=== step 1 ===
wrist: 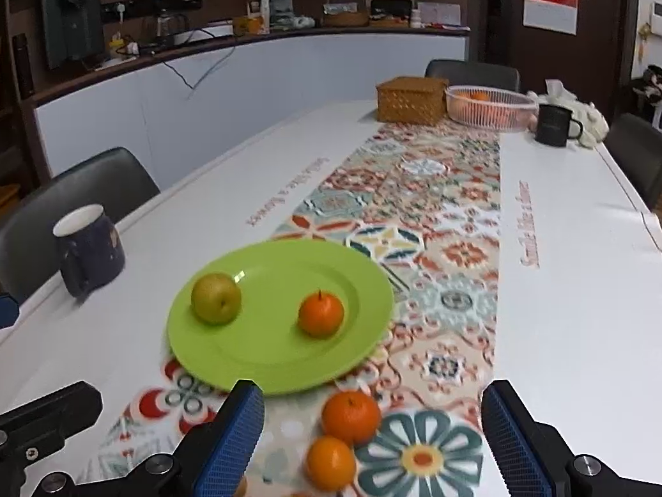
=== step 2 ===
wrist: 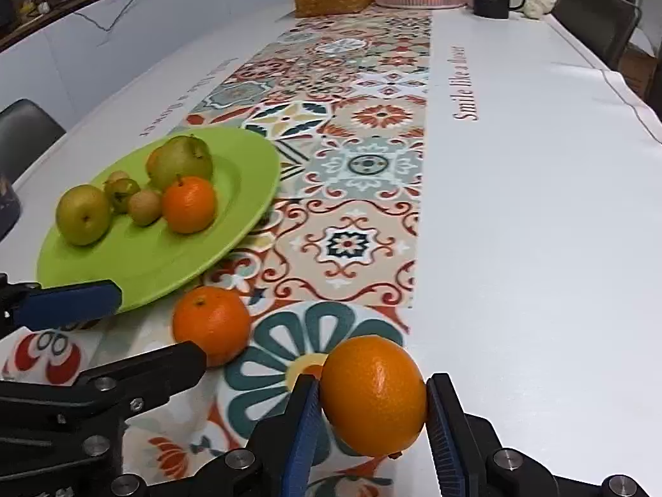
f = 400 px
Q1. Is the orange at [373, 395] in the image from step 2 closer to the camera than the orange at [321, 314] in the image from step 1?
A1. yes

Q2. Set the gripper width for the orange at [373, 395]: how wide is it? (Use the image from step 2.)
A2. 3.0 centimeters

